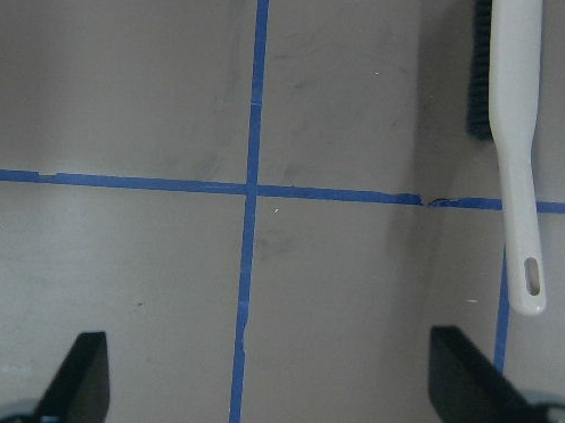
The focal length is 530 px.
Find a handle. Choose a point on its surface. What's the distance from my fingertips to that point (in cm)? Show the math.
Where the fingertips would meet: at (266, 344), depth ≈ 16.0 cm
Handle: at (524, 258), depth ≈ 39.7 cm
Forward = object depth − fingertip depth = 39.7 − 16.0 = 23.7 cm
Right of the fingertips ≈ 21.1 cm
Down from the fingertips ≈ 2.5 cm
Straight-line distance = √(forward² + right² + down²) = √(23.7² + 21.1² + 2.5²) = 31.8 cm
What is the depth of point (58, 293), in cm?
47.4
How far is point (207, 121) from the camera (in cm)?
47.1
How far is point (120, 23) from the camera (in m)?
0.466
